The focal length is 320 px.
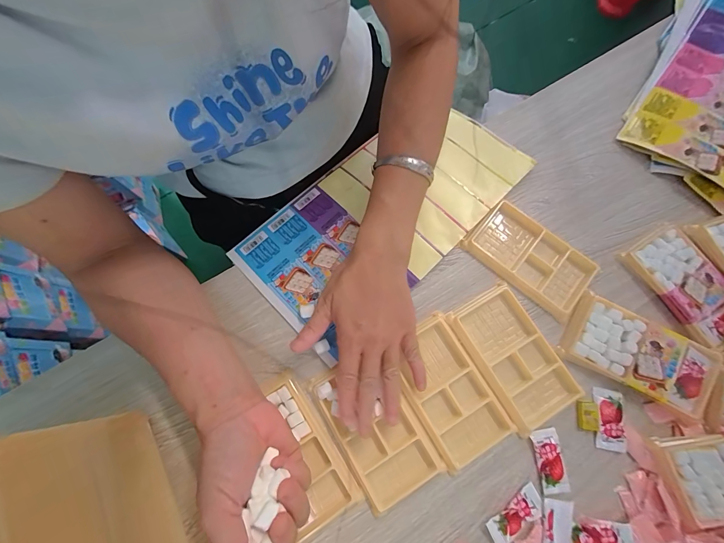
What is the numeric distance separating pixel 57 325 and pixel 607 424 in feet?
3.216

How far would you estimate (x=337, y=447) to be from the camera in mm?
319

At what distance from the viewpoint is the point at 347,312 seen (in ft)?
0.964

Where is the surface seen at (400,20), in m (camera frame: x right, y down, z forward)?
(0.032, -0.212, 0.274)

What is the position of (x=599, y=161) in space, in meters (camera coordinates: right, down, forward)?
(0.297, -0.138, 0.407)

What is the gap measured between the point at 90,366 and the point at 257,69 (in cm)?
35.1

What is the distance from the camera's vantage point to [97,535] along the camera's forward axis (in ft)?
0.717

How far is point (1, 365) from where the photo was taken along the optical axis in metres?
0.551

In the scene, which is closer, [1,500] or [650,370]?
[1,500]

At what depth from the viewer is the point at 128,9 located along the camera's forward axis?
18.3 cm

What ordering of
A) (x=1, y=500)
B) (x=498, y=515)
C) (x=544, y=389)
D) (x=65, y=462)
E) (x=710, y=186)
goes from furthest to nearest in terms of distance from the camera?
(x=710, y=186) → (x=544, y=389) → (x=498, y=515) → (x=65, y=462) → (x=1, y=500)

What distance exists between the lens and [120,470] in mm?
261

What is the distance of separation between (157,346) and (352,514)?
0.235m

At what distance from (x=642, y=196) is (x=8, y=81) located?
56.3 cm

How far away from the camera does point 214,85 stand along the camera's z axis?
9.67 inches

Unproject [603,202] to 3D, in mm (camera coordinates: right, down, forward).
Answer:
(289, -83, 388)

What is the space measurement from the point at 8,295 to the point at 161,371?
62.5 centimetres

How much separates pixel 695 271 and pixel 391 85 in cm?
39.0

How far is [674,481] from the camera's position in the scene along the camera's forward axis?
0.306 meters

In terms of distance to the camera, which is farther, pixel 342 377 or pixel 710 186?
pixel 710 186

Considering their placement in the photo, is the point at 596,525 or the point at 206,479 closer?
the point at 206,479

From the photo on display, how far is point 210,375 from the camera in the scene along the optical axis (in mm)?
266

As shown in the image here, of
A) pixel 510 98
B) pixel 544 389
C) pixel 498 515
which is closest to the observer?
pixel 498 515
